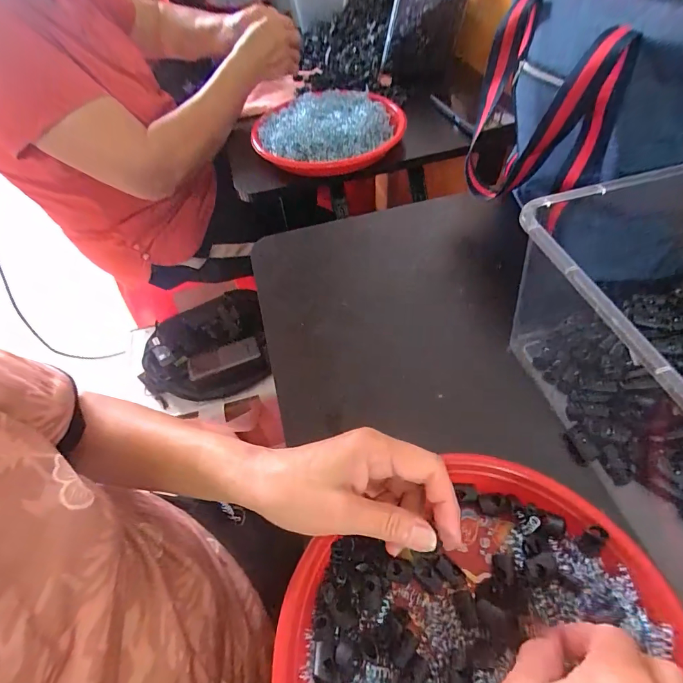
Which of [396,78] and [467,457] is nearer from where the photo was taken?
[467,457]

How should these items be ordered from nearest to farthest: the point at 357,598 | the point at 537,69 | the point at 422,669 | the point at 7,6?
the point at 422,669, the point at 357,598, the point at 537,69, the point at 7,6

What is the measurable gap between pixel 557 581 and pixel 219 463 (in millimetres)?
235

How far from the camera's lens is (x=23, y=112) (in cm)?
57.8

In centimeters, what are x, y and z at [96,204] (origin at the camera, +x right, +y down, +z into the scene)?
(-42.8, -23.9, 69.6)

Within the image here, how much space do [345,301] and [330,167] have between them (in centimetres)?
19.5

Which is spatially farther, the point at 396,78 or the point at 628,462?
the point at 396,78

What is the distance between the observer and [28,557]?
0.21 metres

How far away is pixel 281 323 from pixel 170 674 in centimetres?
47.0

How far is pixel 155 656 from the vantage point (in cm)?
25.6

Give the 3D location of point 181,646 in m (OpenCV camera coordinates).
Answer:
(-0.107, 0.204, 0.266)

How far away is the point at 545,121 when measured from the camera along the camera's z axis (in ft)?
1.21

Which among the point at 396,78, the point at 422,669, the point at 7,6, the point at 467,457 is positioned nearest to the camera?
the point at 422,669

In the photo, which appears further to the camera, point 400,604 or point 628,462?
point 628,462

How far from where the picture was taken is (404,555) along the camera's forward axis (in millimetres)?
279

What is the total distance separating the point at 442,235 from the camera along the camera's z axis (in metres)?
0.51

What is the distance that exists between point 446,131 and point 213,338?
0.57 meters

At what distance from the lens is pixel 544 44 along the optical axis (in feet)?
1.35

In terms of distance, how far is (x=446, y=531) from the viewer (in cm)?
23.4

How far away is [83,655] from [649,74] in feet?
1.81

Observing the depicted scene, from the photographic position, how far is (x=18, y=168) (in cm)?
65.1

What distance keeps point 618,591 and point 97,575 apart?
1.058 ft

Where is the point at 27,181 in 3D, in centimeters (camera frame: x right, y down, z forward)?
(-53.4, -27.3, 67.8)
